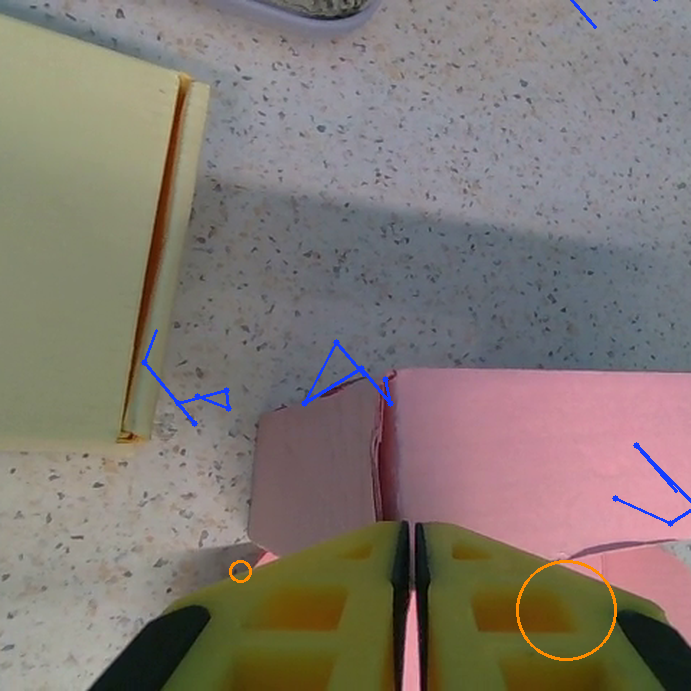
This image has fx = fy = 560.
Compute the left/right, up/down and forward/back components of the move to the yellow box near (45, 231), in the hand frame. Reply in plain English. The end effector reaches the yellow box near (45, 231) with its fingertips after moving 8.8 centimetres to the left, 3.7 centimetres up and 6.1 centimetres forward.
